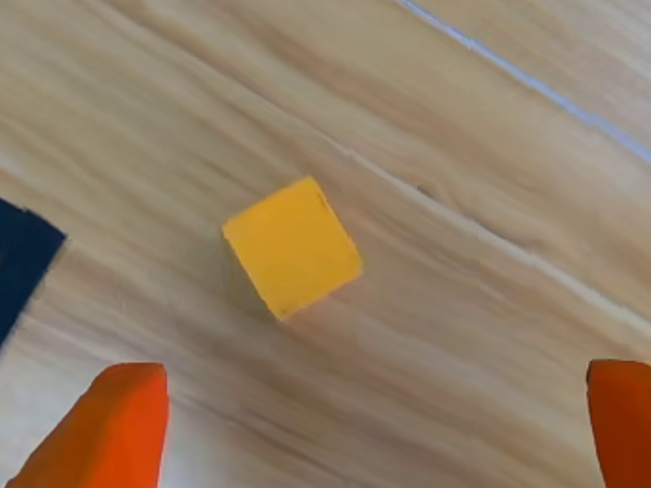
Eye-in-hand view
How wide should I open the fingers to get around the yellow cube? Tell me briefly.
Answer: The real-world width of the yellow cube is close to 38 mm.
